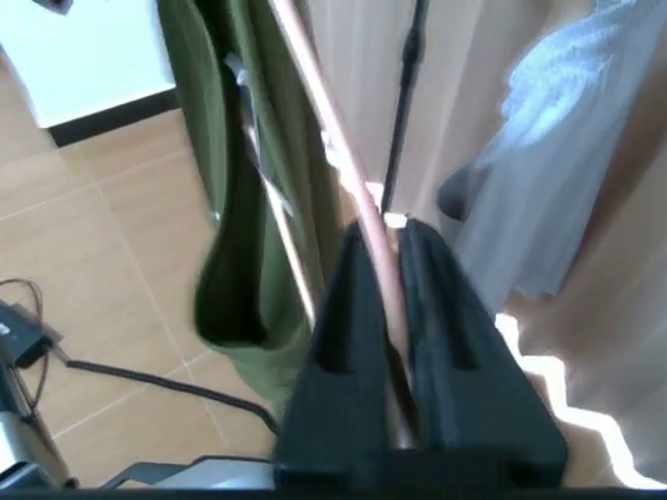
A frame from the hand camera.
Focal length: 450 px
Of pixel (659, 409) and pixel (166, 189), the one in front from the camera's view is pixel (659, 409).
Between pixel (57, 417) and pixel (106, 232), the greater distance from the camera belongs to pixel (106, 232).
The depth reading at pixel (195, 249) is 145 cm.
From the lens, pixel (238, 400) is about 117 cm away.
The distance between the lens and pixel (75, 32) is 168 cm.
